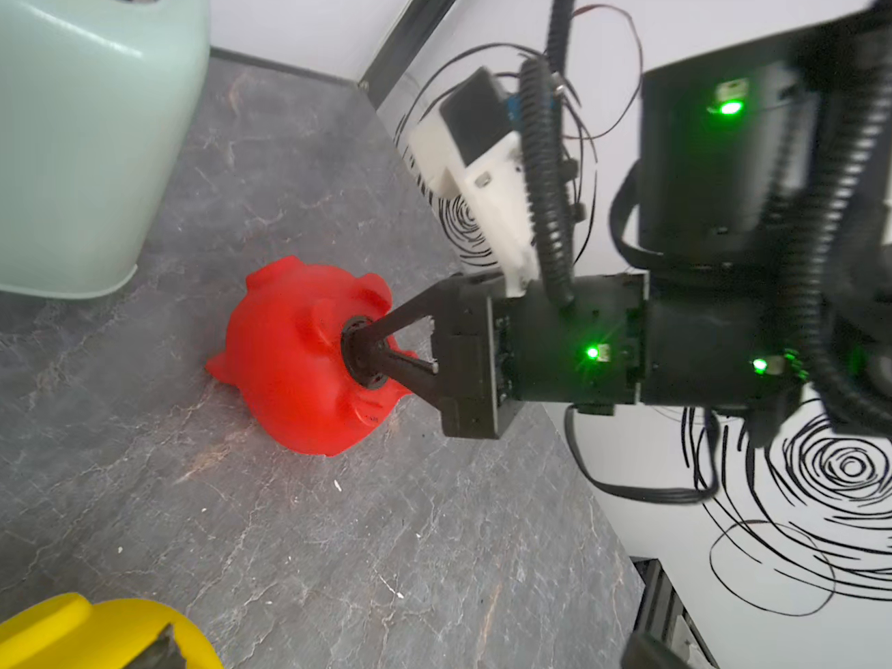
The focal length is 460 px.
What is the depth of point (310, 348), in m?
0.254
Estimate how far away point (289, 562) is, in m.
0.297
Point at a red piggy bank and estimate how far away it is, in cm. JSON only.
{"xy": [280, 361], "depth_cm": 25.8}
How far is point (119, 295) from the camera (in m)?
0.292
